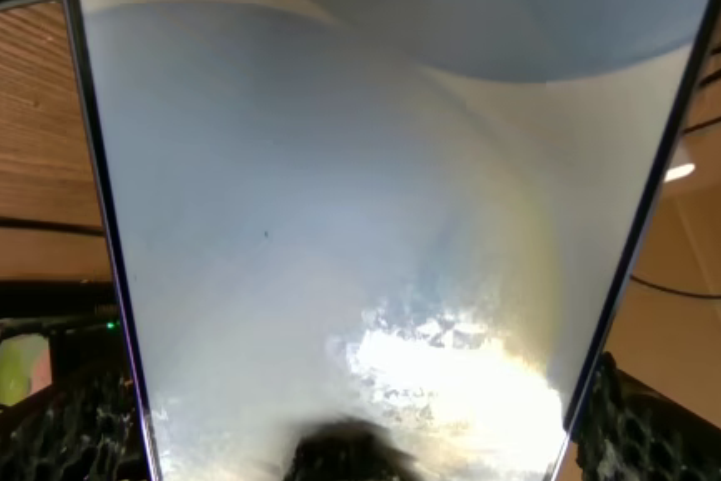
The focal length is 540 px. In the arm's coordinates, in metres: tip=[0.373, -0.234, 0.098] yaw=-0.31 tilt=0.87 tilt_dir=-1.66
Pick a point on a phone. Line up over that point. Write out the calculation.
Phone: at (387, 72)
Where the gripper would land: (354, 388)
Error right in the picture ≈ 0.013 m
Error up in the picture ≈ 0.043 m
Picture right, in the arm's axes = (cos(yaw), sin(yaw)) = (cos(-0.31), sin(-0.31)) = (0.952, -0.305)
Picture up, in the arm's axes = (-sin(yaw), cos(yaw)) = (0.305, 0.952)
Move = error right × picture right + error up × picture up = 0.013 × (0.952, -0.305) + 0.043 × (0.305, 0.952) = (0.025, 0.037) m
Goal = tip + move = (0.373, -0.234) + (0.025, 0.037) = (0.398, -0.197) m
Distance to move = √(0.025² + 0.037²) = 0.045 m
Already lined up (within 0.02 m)? 0.045 ≥ 0.02, so no
